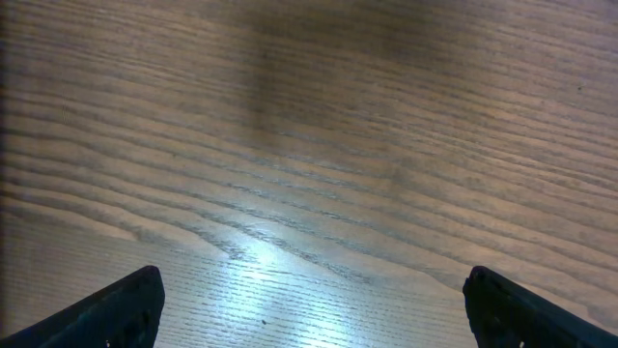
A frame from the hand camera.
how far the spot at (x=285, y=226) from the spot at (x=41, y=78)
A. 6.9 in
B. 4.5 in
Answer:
A
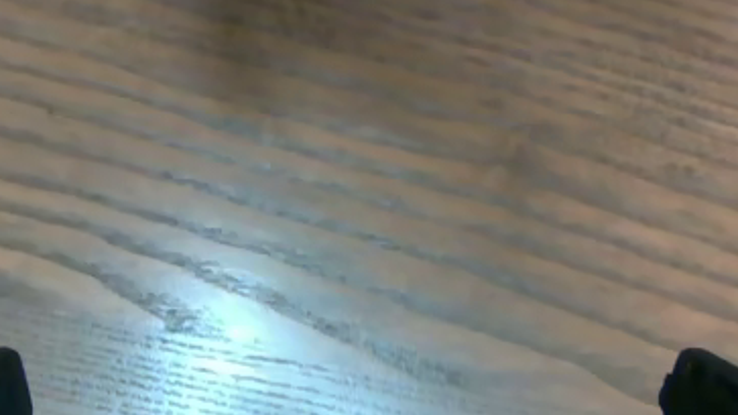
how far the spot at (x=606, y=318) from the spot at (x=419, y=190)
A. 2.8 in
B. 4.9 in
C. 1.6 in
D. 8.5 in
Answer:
A
